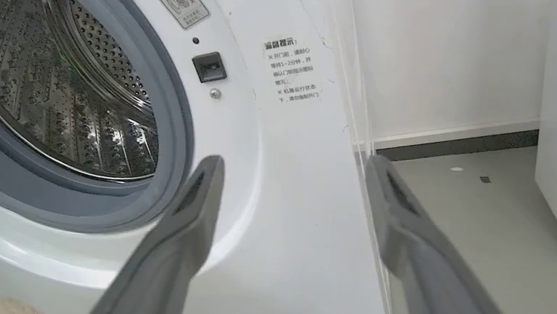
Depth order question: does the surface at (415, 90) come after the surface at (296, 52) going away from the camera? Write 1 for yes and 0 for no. 1
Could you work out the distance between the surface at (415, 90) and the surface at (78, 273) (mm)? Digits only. 709
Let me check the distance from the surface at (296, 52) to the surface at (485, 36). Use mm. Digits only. 611
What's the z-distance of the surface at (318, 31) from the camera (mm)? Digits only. 234
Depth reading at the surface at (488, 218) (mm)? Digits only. 682
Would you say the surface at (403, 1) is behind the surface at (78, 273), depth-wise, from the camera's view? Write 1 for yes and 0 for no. 1
